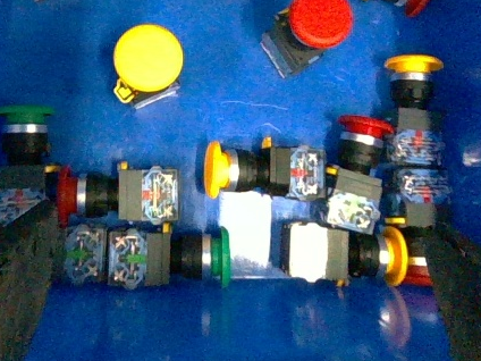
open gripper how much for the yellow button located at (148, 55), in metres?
0.039 m
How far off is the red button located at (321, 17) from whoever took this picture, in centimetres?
26.1 cm
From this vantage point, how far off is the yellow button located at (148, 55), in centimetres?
25.0 cm
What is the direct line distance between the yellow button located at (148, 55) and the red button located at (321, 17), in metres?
0.102 m
